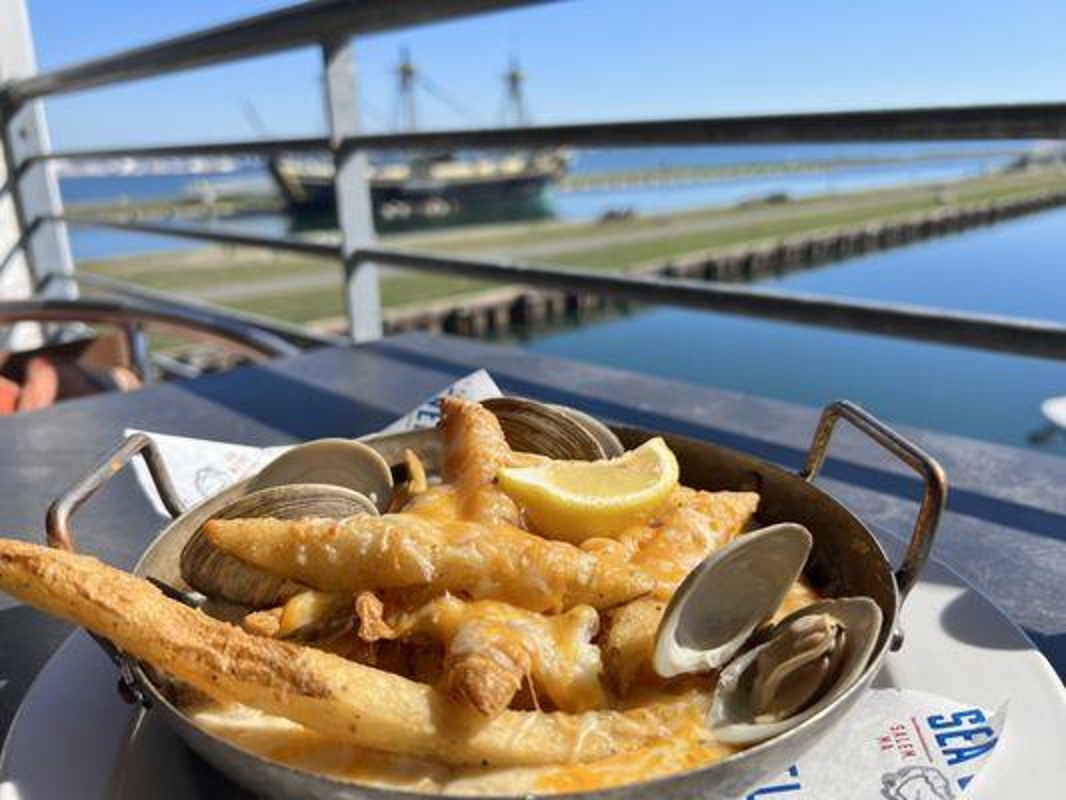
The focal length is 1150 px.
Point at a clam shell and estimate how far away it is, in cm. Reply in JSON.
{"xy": [249, 577], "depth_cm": 27.5}
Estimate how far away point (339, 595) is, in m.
0.260
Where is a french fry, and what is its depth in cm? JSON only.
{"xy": [429, 559], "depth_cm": 25.3}
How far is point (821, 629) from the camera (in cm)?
24.4
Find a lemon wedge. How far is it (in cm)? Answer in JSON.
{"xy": [593, 491], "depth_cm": 28.6}
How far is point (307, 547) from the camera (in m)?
0.261
